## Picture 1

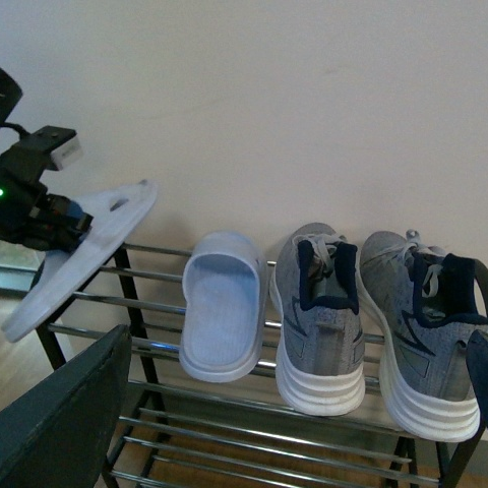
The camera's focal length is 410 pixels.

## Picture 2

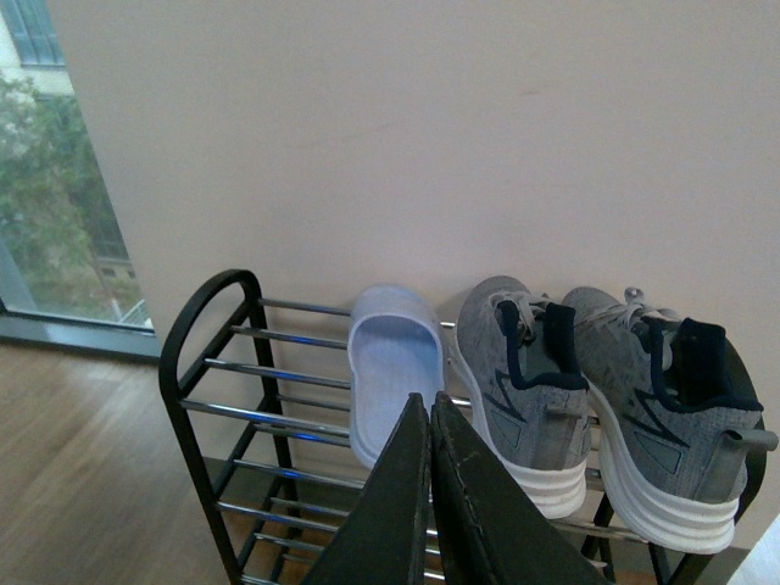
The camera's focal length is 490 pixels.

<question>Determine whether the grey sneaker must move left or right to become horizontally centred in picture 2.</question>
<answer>left</answer>
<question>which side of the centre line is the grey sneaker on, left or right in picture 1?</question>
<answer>right</answer>
